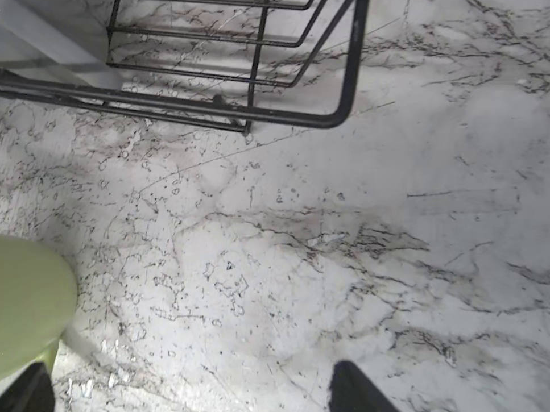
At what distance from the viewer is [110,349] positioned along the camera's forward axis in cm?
25.4

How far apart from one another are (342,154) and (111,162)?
166 mm

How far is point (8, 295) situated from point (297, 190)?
181 mm

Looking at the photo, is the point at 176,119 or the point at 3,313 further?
the point at 176,119

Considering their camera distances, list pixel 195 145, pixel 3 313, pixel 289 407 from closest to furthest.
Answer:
pixel 3 313
pixel 289 407
pixel 195 145

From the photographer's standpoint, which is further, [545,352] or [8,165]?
[8,165]

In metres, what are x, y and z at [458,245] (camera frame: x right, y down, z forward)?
(0.104, 0.020, 0.258)

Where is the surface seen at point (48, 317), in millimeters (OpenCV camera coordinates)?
(-138, 64, 213)

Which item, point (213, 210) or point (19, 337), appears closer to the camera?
point (19, 337)

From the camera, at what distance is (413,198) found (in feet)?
0.860

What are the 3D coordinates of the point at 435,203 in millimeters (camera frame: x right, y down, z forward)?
(94, -3, 261)

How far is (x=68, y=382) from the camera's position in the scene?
0.825 ft

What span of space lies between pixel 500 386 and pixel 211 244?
0.578 feet

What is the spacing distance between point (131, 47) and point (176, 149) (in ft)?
0.293

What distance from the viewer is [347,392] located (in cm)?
9.7

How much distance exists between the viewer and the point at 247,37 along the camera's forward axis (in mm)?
276

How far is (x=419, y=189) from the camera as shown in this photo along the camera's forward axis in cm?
26.2

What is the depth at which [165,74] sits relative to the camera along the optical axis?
275 mm

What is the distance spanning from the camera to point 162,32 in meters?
0.272

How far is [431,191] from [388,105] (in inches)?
2.26

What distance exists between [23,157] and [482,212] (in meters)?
0.324

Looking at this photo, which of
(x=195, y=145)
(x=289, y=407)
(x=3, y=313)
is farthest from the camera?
(x=195, y=145)

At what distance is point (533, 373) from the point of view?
0.250m
